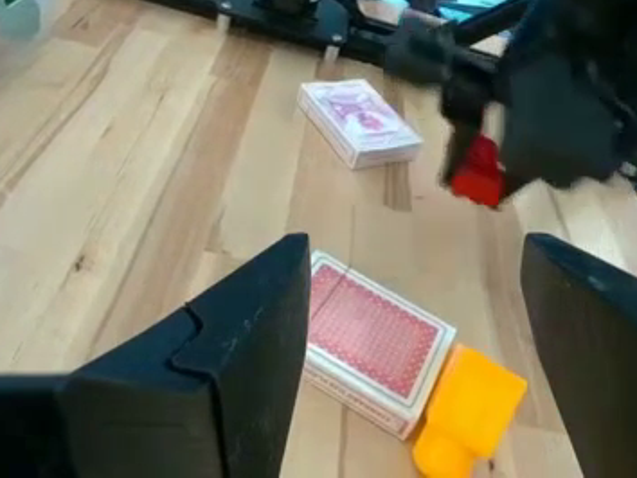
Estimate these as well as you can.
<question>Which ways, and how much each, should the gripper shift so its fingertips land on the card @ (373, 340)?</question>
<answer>left 10 mm, down 135 mm and forward 154 mm</answer>
